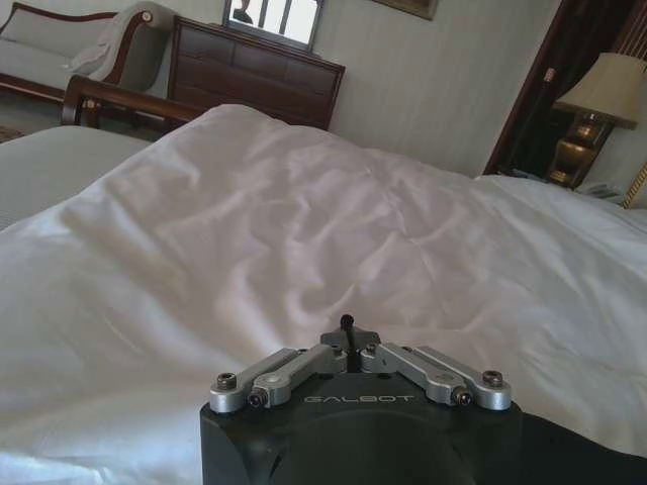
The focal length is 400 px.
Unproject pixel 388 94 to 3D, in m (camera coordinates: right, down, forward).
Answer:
(0.536, -1.296, 3.344)

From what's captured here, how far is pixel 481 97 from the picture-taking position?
3.414 metres

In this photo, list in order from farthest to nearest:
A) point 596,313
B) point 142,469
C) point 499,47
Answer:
point 499,47
point 596,313
point 142,469

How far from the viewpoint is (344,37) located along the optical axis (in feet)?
10.264

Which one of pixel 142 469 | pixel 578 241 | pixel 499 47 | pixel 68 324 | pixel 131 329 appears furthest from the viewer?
pixel 499 47

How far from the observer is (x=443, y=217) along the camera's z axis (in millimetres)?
886

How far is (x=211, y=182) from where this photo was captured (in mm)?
652

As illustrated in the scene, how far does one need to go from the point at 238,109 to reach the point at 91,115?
1637mm

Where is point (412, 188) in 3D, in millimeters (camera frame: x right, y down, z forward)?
(232, -158, 1051)

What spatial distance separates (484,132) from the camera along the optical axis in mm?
3547

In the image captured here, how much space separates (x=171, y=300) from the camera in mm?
363

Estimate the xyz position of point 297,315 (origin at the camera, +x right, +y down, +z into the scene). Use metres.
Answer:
(-0.028, 0.069, 0.410)

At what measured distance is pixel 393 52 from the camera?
3202mm

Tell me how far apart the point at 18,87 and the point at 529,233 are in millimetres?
2920

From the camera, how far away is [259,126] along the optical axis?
121.1 centimetres

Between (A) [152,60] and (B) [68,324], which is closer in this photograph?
(B) [68,324]

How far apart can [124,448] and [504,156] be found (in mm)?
3835

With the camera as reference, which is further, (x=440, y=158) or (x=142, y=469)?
(x=440, y=158)

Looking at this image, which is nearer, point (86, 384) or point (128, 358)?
point (86, 384)

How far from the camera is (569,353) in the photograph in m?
0.502

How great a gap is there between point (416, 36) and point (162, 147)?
3058 mm

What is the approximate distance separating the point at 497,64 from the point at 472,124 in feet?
1.674

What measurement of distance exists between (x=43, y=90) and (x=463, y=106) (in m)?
3.102
